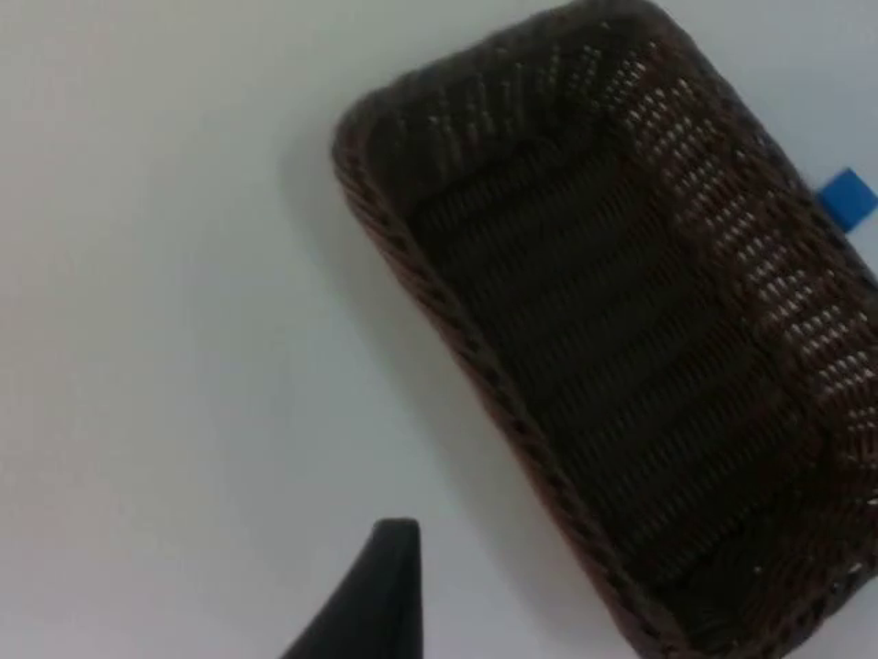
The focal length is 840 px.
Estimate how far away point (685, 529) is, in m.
0.413
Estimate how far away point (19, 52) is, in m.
0.435
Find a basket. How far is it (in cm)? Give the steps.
Location: (456, 345)
Opposite edges: (483, 40), (843, 604)
Apparent span = sqrt((843 - 483)^2 + (604 - 40)^2) = 669 px
True span ≈ 30.0 cm
Depth = focal length * true span / apparent span = 840 * 30.0 / 669 = 37.7 cm
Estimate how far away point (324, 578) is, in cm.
37.7
